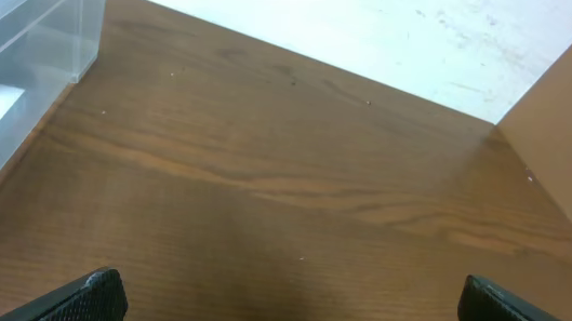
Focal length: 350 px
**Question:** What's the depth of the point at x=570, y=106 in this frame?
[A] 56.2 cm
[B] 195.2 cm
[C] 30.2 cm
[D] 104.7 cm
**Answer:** A

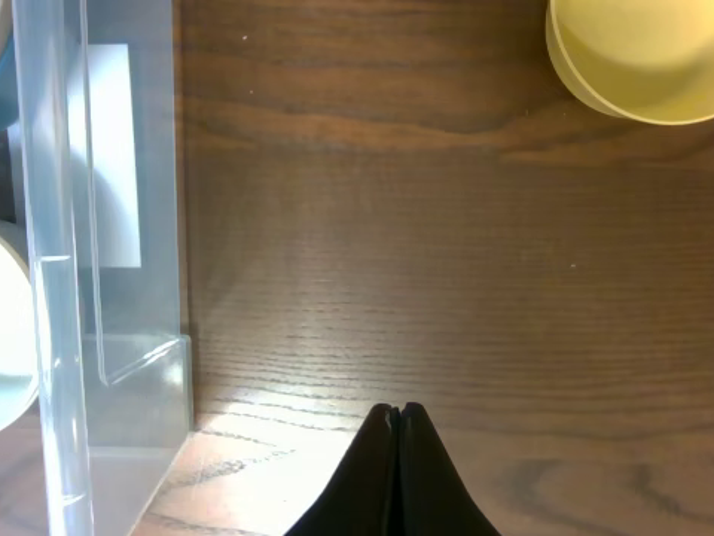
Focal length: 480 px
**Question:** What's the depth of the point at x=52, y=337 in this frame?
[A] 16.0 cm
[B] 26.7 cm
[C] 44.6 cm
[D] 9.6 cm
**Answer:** A

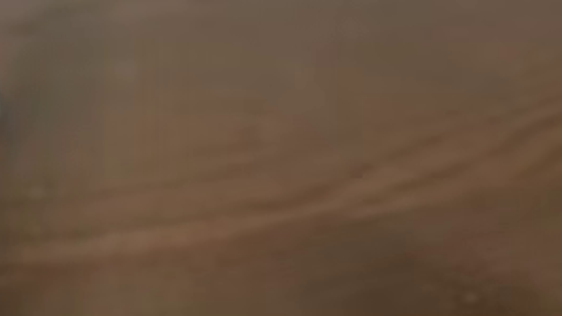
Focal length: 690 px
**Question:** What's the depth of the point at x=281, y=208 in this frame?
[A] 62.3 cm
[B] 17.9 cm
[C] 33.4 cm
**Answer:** C

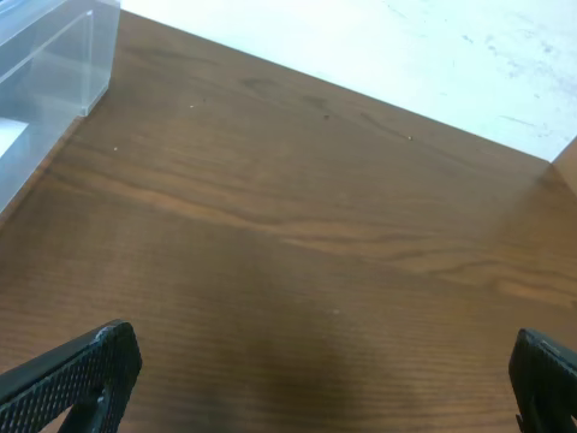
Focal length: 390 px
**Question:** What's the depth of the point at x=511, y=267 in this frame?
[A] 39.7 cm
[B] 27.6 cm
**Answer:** A

